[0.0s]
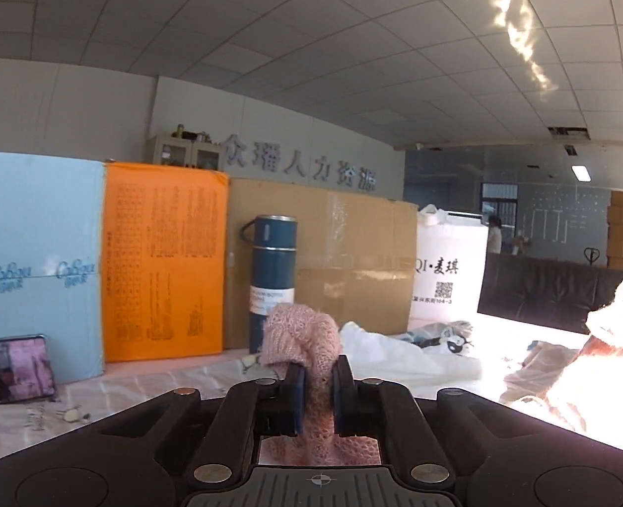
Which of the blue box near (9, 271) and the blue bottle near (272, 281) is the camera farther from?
the blue bottle
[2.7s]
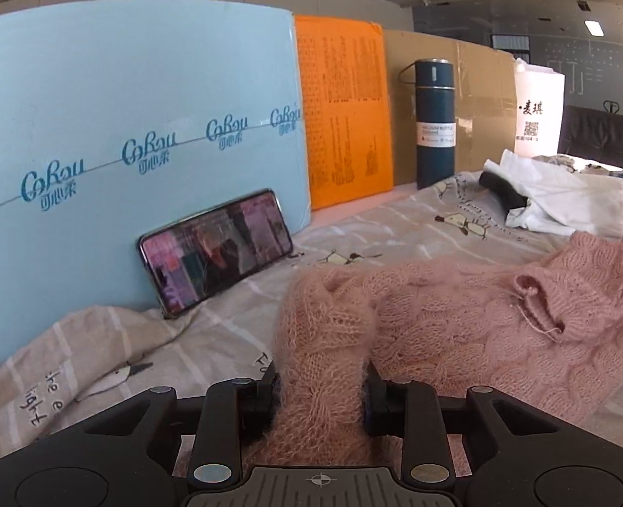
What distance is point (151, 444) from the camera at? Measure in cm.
~6.7 centimeters
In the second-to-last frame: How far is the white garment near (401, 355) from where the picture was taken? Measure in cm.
~43.8 centimeters
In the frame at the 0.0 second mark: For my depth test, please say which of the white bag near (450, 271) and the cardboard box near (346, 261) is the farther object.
the white bag
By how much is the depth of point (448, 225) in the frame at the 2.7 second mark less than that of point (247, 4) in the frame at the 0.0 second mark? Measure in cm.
199.7 centimeters
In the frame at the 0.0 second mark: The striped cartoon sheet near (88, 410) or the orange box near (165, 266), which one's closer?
the striped cartoon sheet
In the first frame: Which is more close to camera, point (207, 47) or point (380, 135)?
point (207, 47)
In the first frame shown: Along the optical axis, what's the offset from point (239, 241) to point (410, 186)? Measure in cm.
~550.4 centimeters
